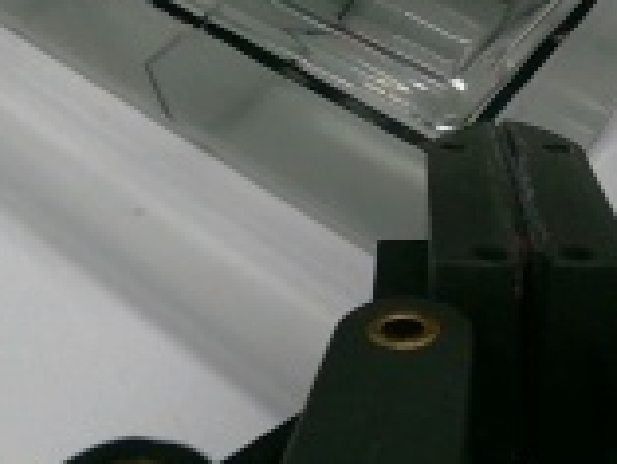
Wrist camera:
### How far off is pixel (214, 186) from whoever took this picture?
16.0 centimetres

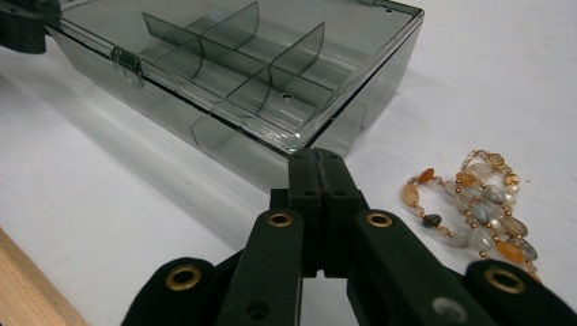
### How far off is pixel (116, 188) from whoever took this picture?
14.9 centimetres

